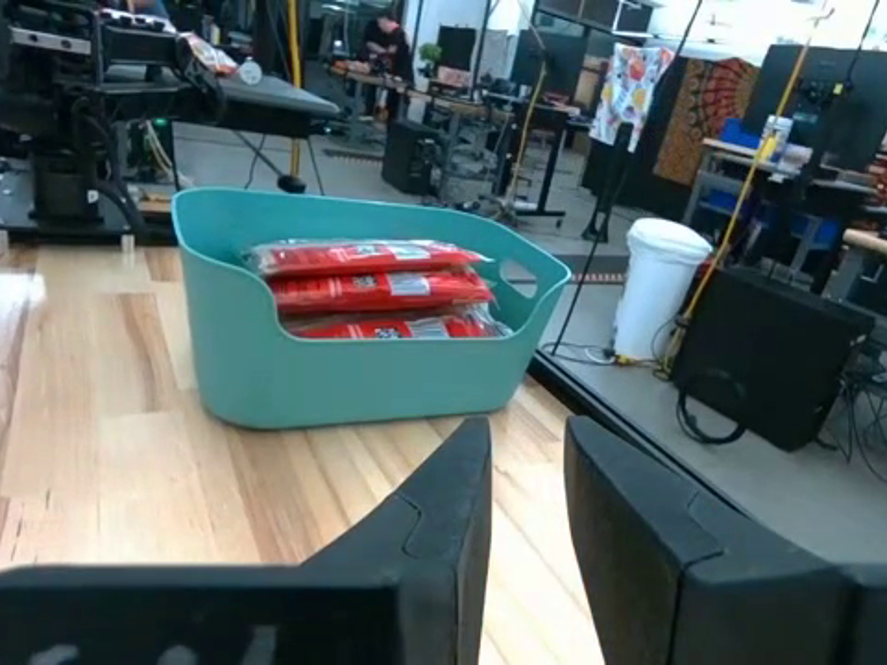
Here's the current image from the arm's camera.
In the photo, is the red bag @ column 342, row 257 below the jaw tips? No.
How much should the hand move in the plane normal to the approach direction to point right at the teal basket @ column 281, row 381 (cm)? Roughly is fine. Left 13 cm, down 10 cm.
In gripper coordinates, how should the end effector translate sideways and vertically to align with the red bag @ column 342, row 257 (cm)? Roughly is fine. Left 11 cm, down 4 cm.
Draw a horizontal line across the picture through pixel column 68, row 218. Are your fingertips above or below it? Below.
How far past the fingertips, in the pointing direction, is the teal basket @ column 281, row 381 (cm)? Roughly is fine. Approx. 24 cm.
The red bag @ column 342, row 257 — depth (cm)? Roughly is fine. Approx. 43 cm.
